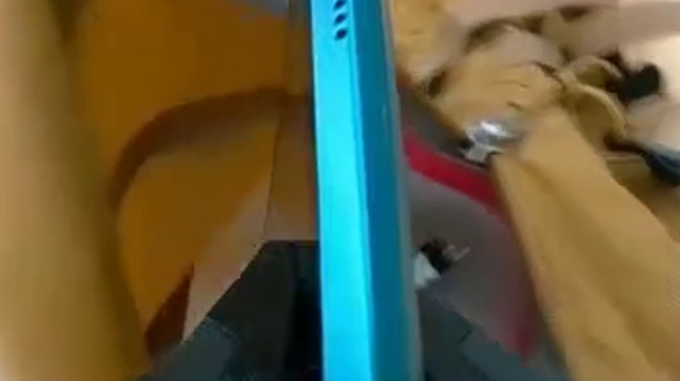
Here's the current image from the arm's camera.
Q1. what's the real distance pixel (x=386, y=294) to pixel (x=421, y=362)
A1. about 0.7 centimetres

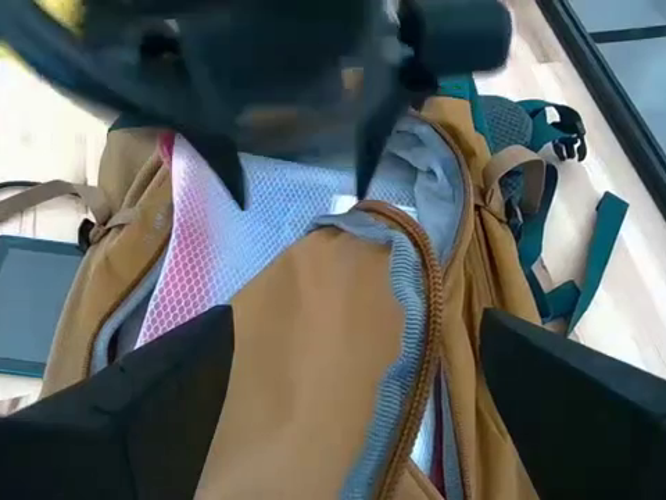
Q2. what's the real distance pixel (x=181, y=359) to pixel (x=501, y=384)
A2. about 6.6 centimetres

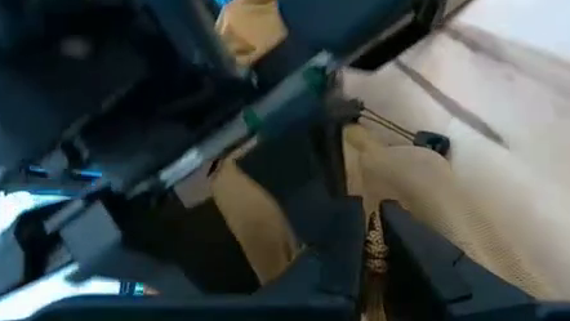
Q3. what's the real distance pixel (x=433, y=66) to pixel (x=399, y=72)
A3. about 3.5 centimetres

